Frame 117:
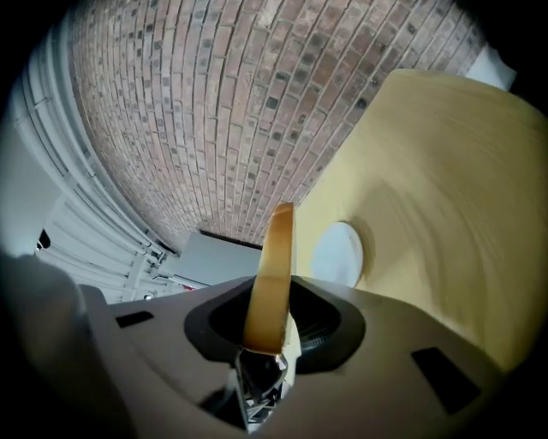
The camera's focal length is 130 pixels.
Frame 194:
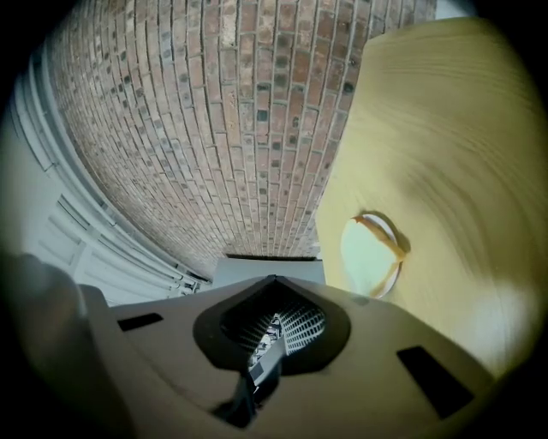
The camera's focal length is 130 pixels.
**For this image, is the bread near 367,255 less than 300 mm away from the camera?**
Yes

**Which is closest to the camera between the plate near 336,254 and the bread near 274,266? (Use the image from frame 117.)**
bread

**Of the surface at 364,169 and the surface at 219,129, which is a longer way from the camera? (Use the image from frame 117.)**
surface at 219,129

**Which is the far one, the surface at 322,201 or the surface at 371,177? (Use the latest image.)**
surface at 322,201

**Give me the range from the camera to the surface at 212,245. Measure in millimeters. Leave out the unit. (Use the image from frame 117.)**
1386

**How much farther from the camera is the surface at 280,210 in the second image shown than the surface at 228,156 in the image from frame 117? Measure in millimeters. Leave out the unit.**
244

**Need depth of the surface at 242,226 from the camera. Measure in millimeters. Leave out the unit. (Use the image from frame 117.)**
1241

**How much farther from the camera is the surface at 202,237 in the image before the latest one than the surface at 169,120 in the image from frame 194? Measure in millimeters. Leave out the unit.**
1002

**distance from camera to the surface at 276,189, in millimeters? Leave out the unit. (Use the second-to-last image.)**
786

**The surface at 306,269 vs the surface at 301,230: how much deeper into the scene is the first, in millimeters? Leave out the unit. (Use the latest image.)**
361

